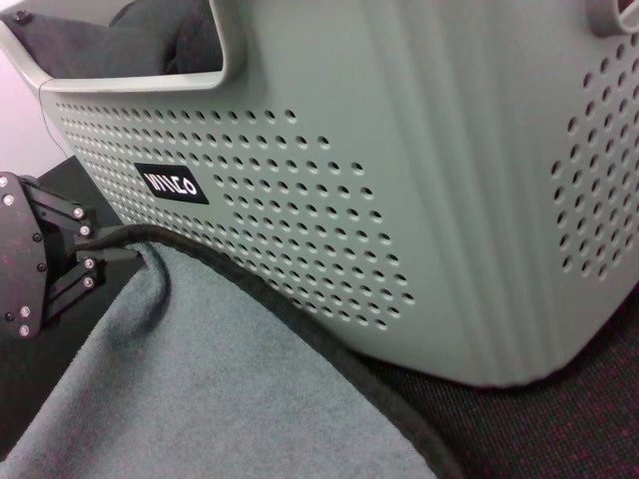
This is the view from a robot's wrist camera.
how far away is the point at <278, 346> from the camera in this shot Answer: The camera is separated from the point at <278, 346> by 30.1 centimeters.
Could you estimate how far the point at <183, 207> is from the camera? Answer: The camera's distance to the point at <183, 207> comes out to 29.2 centimeters.
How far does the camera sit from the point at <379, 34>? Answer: The point at <379, 34> is at a depth of 14.7 centimeters.
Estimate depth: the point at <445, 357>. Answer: From the lens, the point at <445, 357> is about 23.3 centimeters away.
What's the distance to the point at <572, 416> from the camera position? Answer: Measured from the camera, the point at <572, 416> is 23.1 centimeters away.
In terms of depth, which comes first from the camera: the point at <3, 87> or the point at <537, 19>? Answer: For the point at <3, 87> versus the point at <537, 19>, closer to the camera is the point at <537, 19>.
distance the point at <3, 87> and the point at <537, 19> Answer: The straight-line distance between the point at <3, 87> and the point at <537, 19> is 72.0 centimeters.
